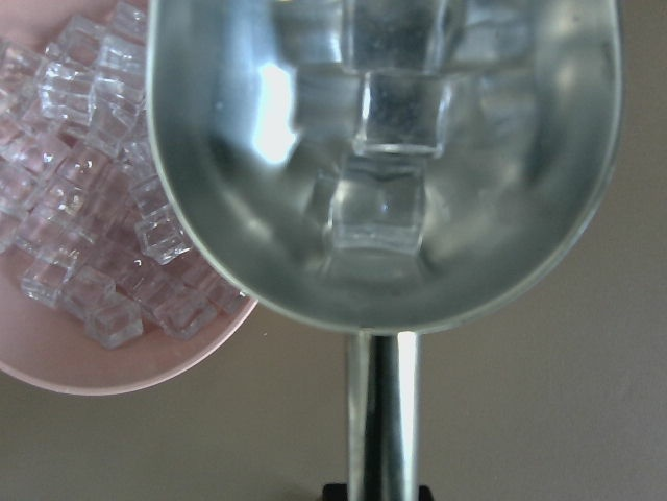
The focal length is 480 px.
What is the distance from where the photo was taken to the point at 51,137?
0.856 ft

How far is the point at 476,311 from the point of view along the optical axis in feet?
0.319

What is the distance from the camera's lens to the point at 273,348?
1.017 feet

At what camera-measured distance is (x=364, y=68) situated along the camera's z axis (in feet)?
0.370

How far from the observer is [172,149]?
0.101m

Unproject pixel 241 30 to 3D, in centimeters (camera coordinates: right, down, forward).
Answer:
(-2.1, -5.0, 11.0)

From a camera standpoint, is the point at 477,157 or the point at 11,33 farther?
the point at 11,33

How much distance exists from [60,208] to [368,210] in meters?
0.247

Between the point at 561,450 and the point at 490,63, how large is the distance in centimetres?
26.1

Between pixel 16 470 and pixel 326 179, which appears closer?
pixel 326 179

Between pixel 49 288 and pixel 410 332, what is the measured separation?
25.0 centimetres

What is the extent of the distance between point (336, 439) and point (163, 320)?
0.131m

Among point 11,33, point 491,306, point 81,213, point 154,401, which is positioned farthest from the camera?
point 154,401

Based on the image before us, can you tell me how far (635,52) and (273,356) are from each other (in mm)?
283

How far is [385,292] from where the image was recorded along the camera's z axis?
9.9 centimetres

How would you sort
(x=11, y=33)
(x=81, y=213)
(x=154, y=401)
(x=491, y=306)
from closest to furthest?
(x=491, y=306) < (x=11, y=33) < (x=81, y=213) < (x=154, y=401)

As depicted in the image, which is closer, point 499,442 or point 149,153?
point 149,153

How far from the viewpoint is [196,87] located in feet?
0.349

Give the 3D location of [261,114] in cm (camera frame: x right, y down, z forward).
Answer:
(-1.7, -3.2, 11.3)

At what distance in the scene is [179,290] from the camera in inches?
10.76

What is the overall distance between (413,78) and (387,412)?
75 mm

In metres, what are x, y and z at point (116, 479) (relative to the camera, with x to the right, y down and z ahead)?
(-0.148, 0.156, 0.326)

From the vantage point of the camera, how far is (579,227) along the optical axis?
0.098 m
